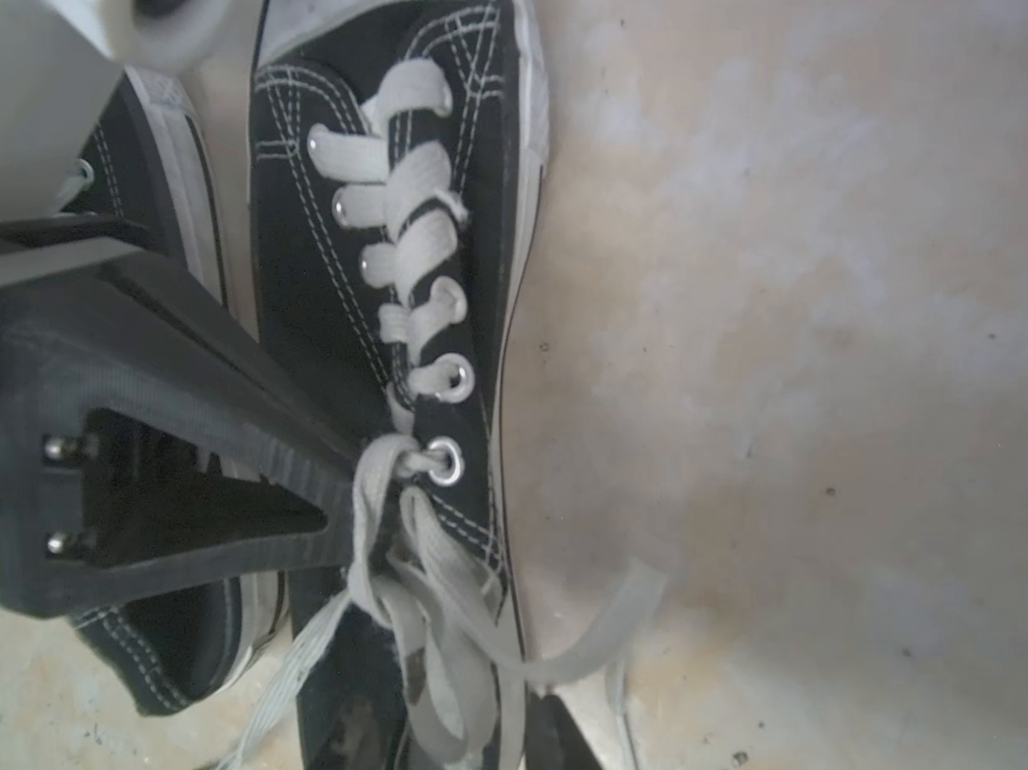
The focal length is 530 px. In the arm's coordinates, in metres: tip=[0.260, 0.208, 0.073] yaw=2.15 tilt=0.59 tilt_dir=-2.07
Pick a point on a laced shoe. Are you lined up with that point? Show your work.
Laced shoe: pixel (431, 230)
Going straight down, the gripper lands at: (523, 593)
Gap right in the image ≈ -0.010 m
Gap up in the image ≈ 0.085 m
Image right, in the arm's axes = (cos(yaw), sin(yaw)) = (cos(2.15), sin(2.15)) = (-0.547, 0.837)
Image up, in the arm's axes = (-sin(yaw), cos(yaw)) = (-0.837, -0.547)
Move = gap right · image right + gap up · image up = -0.010 · (-0.547, 0.837) + 0.085 · (-0.837, -0.547) = (-0.066, -0.055) m
New position = tip + move = (0.260, 0.208) + (-0.066, -0.055) = (0.194, 0.153) m
Length of the move = √((-0.066)² + (-0.055)²) = 0.086 m
Lined up (within 0.02 m)? 0.086 ≥ 0.02, so no
